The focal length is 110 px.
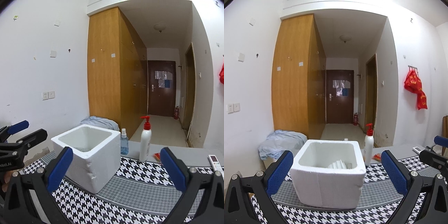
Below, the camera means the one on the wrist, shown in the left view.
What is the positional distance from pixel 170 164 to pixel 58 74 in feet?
4.705

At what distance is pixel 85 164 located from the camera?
224mm

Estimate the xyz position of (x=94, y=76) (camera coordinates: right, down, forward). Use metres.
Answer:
(-0.292, -0.569, 1.624)

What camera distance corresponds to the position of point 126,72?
164.2cm

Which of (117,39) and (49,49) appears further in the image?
(117,39)

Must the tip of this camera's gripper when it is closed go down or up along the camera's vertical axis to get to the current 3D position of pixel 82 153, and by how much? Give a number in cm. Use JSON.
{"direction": "down", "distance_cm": 5.7}

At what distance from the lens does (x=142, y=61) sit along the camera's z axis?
106.51 inches

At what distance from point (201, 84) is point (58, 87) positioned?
209.5 centimetres

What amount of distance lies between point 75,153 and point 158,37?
335.2cm

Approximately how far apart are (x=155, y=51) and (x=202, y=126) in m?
3.208

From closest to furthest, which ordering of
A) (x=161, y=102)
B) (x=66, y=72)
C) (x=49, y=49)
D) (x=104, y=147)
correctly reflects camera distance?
(x=104, y=147), (x=49, y=49), (x=66, y=72), (x=161, y=102)

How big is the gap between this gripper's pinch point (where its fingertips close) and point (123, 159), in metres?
0.360

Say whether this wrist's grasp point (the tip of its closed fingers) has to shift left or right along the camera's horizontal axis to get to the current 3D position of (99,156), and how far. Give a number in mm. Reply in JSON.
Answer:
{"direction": "left", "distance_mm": 39}

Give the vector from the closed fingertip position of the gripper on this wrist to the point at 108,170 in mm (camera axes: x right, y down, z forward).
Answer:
(-18, 149, 182)

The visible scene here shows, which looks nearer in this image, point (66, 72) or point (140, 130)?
point (66, 72)

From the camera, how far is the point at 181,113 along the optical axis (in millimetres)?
2703

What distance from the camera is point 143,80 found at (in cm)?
289.6

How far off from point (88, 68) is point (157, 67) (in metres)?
2.740

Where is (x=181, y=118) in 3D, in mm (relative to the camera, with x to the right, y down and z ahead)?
(2092, 189, 2704)

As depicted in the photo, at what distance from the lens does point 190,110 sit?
2142 millimetres

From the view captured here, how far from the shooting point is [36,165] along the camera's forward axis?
36.3 centimetres

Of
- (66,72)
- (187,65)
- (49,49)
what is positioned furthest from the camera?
(187,65)

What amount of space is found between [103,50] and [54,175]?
1714 mm

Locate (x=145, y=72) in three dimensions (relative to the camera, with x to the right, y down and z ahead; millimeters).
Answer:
(1071, -1317, 3153)

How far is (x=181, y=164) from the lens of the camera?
0.217 ft

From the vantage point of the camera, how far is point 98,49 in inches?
58.02

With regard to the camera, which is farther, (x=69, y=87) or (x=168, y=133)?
(x=168, y=133)
